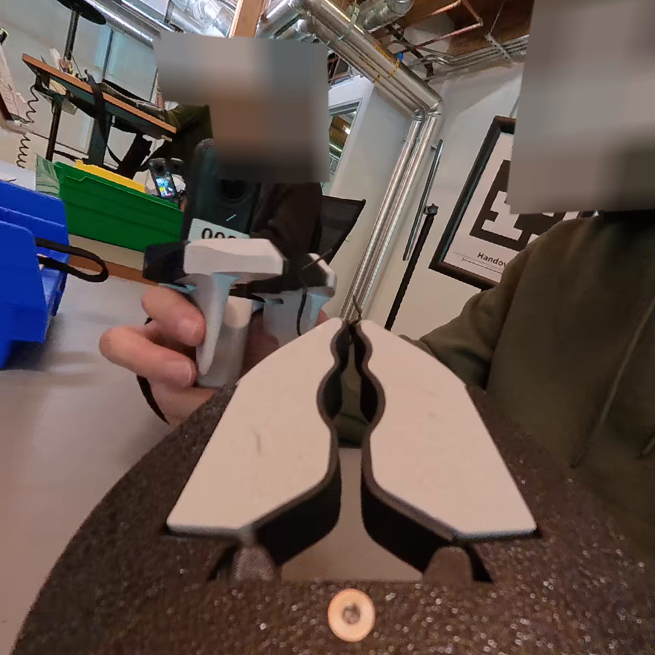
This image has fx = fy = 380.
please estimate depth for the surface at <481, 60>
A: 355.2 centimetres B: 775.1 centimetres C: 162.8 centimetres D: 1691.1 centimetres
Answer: A
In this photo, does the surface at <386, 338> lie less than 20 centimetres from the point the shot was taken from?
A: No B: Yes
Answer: B
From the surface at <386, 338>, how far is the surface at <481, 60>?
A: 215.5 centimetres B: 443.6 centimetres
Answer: B
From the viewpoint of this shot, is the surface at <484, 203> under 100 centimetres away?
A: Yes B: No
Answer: A
